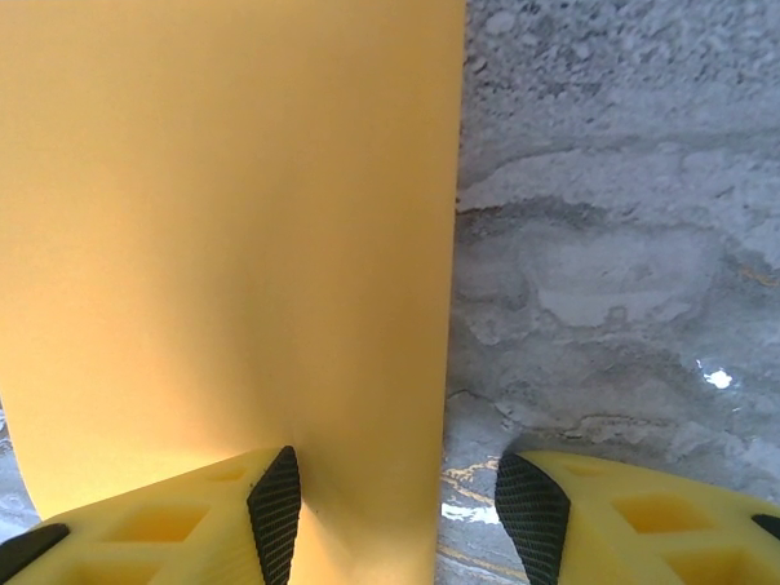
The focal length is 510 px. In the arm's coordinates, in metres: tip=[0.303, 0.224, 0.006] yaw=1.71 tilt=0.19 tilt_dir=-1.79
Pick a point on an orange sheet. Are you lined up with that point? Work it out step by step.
Orange sheet: pixel (221, 168)
Spot straight below the gripper: (407, 466)
Offset right in the picture ≈ -0.025 m
Offset up in the picture ≈ 0.056 m
Picture right, in the arm's axes = (cos(yaw), sin(yaw)) = (cos(1.71), sin(1.71)) = (-0.139, 0.990)
Picture up, in the arm's axes = (-sin(yaw), cos(yaw)) = (-0.990, -0.139)
Move = offset right * picture right + offset up * picture up = -0.025 * (-0.139, 0.990) + 0.056 * (-0.990, -0.139) = (-0.052, -0.033) m
Goal = tip + move = (0.303, 0.224) + (-0.052, -0.033) = (0.251, 0.191) m
Length of the move = sqrt((-0.052)^2 + (-0.033)^2) = 0.062 m
Lined up (within 0.02 m)? 0.062 >= 0.02, so no
